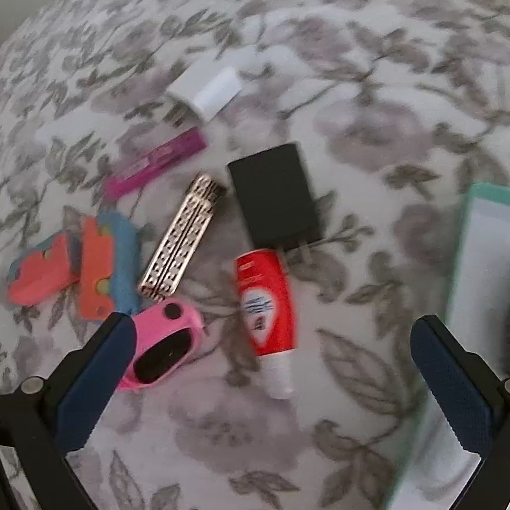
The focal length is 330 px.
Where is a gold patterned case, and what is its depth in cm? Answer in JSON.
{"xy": [184, 238], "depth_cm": 18.7}
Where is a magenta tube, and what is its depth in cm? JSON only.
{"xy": [157, 162], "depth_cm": 22.1}
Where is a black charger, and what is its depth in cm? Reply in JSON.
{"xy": [276, 205], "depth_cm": 17.1}
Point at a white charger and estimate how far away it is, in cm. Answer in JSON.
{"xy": [211, 92], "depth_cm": 22.2}
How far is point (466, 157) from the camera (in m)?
0.189
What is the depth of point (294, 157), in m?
0.179
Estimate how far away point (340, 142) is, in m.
0.210
